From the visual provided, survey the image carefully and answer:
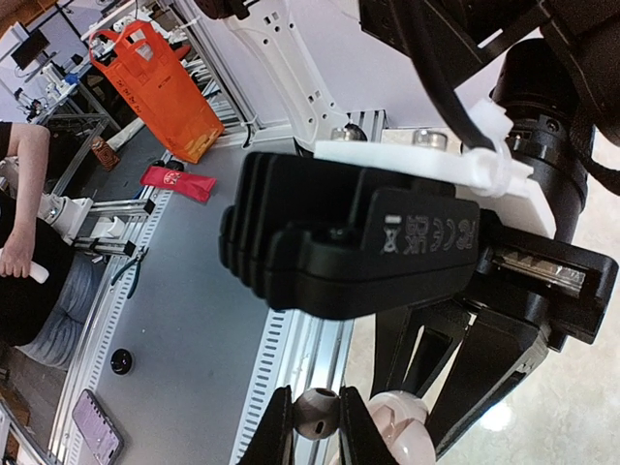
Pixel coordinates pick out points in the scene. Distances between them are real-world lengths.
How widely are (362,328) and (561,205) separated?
1.152 feet

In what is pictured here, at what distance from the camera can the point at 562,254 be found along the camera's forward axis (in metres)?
0.080

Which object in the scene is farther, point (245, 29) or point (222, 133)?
point (222, 133)

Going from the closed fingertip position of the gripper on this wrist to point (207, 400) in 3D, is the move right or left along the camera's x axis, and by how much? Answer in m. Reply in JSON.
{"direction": "left", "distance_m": 0.154}

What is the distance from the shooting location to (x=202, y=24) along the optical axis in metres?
0.518

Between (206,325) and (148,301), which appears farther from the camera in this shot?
(148,301)

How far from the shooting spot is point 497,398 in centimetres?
11.1

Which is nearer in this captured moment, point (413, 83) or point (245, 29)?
point (245, 29)

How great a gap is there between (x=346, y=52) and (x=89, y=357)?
31.24 inches

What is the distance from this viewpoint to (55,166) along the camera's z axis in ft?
8.633

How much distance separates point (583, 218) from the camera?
1.249 feet

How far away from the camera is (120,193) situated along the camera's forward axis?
2.369 meters

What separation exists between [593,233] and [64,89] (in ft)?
11.259

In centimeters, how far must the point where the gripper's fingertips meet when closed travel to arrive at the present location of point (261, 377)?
37.3

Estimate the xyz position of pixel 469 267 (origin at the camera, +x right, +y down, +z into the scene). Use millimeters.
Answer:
(36, 8, 68)

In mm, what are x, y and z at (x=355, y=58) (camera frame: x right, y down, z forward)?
(82, -323, 559)

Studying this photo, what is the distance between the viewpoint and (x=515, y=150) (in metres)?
0.110

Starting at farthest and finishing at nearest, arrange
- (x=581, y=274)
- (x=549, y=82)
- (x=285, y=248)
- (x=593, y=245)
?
(x=593, y=245) > (x=549, y=82) > (x=581, y=274) > (x=285, y=248)

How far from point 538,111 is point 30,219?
0.823 meters

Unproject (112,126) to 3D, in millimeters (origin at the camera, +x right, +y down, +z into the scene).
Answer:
(-2140, -1131, 3003)

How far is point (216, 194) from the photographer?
0.660 metres

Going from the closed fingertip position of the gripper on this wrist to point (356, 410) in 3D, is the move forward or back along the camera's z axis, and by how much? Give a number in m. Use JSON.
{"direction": "back", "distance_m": 0.018}

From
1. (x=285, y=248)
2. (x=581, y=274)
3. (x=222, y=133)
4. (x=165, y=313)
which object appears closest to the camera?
(x=285, y=248)

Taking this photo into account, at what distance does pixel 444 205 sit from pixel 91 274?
3.191 ft

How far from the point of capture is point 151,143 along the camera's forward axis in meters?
2.630

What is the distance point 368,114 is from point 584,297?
2.056ft

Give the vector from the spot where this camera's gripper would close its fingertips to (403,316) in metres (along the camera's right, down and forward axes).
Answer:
(0.033, -0.021, 0.024)
